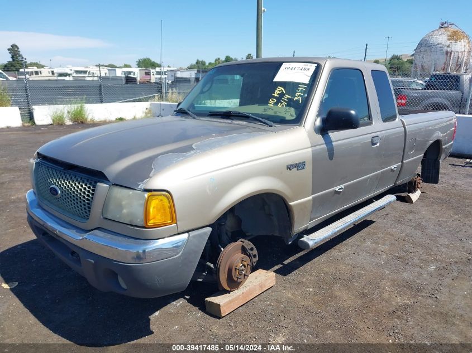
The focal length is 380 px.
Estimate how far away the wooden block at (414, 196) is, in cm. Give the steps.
Endpoints: (405, 199), (421, 192)
True size: about 26.4 cm
Size in the image = sqrt((421 - 405)^2 + (199 - 192)^2) = 17 px
Depth = focal length * true size / size in the image = 380 * 26.4 / 17 = 590.1 cm
